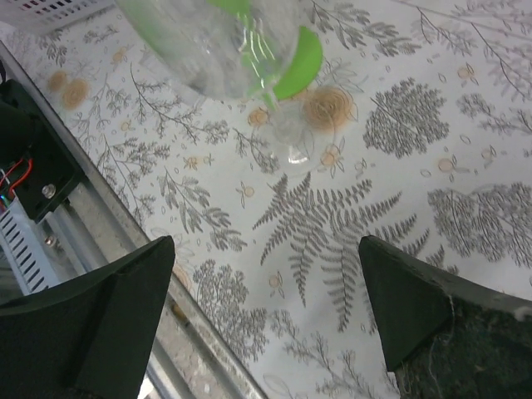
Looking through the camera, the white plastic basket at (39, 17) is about 37.5 centimetres away.
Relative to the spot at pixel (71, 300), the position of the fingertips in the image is higher.
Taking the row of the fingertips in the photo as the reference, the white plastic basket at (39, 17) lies above it.
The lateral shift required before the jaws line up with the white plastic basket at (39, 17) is 26.8 centimetres to the left.
